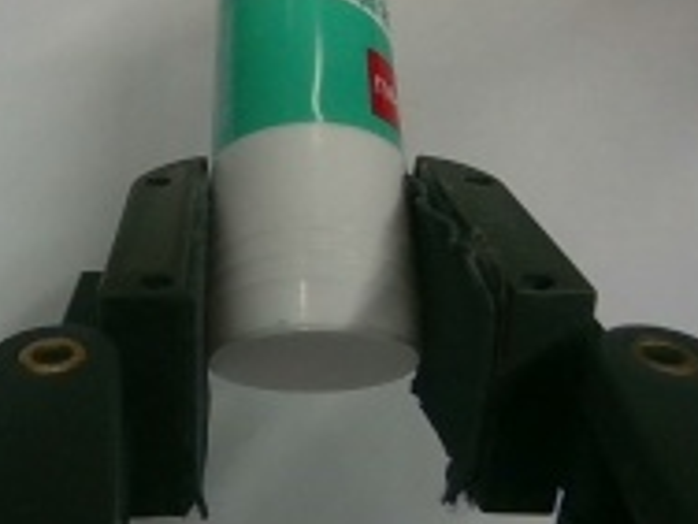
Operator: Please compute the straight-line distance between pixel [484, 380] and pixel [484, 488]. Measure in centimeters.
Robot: ~1.2 cm
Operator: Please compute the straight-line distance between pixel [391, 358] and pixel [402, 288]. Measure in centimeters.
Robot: ~0.7 cm
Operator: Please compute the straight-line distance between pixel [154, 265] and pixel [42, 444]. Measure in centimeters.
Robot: ~2.0 cm
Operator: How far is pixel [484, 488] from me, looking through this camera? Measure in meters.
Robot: ~0.081 m
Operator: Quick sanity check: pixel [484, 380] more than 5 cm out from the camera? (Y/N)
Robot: Y
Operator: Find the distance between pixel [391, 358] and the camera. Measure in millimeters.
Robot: ~86 mm
